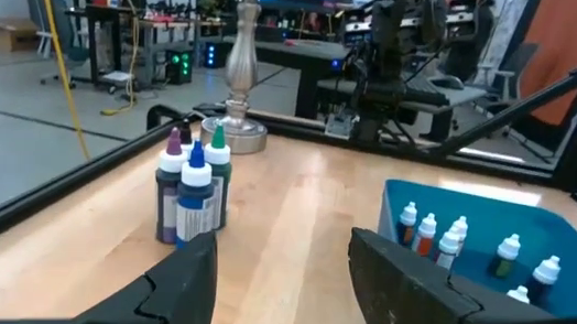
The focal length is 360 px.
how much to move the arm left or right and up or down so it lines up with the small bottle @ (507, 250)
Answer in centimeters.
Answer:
right: 25.7 cm, down: 14.1 cm
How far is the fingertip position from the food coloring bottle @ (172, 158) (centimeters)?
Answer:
24.4 cm
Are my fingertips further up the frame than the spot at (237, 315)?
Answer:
yes
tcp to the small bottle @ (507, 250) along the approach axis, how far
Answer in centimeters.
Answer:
22.1 cm
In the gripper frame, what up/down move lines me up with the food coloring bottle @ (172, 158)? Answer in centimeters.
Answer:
down: 4.3 cm
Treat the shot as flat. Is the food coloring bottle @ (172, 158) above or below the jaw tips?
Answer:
above
